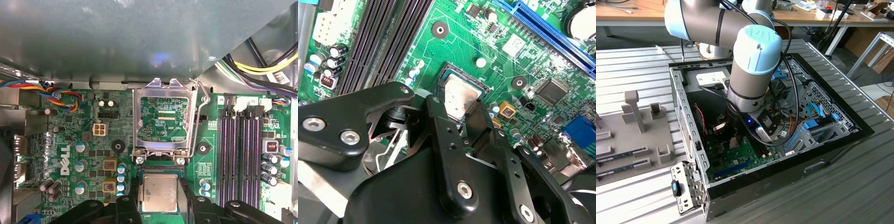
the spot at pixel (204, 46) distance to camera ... 79 mm
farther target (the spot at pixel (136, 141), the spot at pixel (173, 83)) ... the spot at pixel (136, 141)
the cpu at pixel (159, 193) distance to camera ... 153 mm
